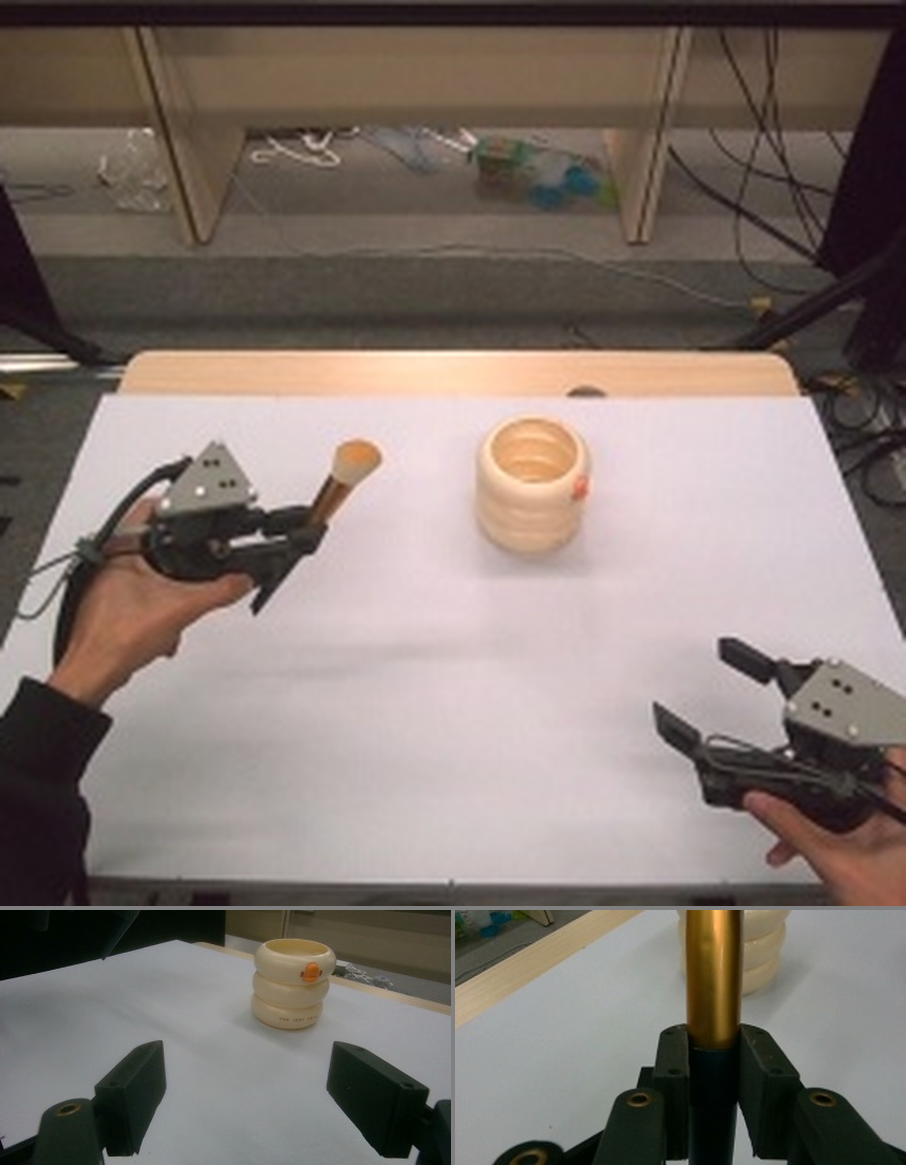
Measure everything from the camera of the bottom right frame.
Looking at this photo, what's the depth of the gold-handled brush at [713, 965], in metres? about 0.084 m
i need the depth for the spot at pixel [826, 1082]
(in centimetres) about 25.0 cm
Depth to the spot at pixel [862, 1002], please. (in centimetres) about 29.9 cm
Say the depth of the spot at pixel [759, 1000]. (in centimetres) about 30.9 cm
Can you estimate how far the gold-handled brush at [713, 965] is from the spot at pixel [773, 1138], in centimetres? about 4.7 cm
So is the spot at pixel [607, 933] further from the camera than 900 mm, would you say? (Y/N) N
